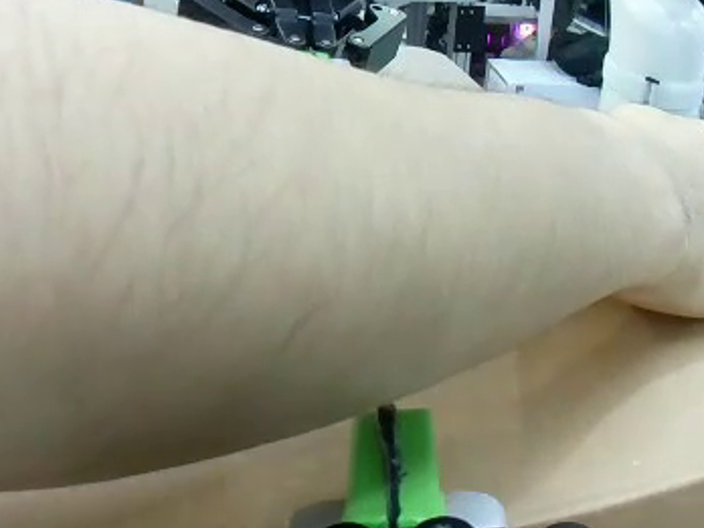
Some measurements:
(1) What is the depth value of the spot at (278, 334)?
[A] 11.2 centimetres
[B] 23.5 centimetres
[C] 2.5 centimetres
[D] 5.3 centimetres
Solution: [A] 11.2 centimetres
(2) How far do you reckon the spot at (278, 334) is from the spot at (391, 106)?
[A] 4.8 centimetres
[B] 2.6 centimetres
Solution: [A] 4.8 centimetres
(3) Tell me the distance from the viewpoint to the spot at (120, 417).
[A] 10.4 centimetres
[B] 7.4 centimetres
Solution: [A] 10.4 centimetres
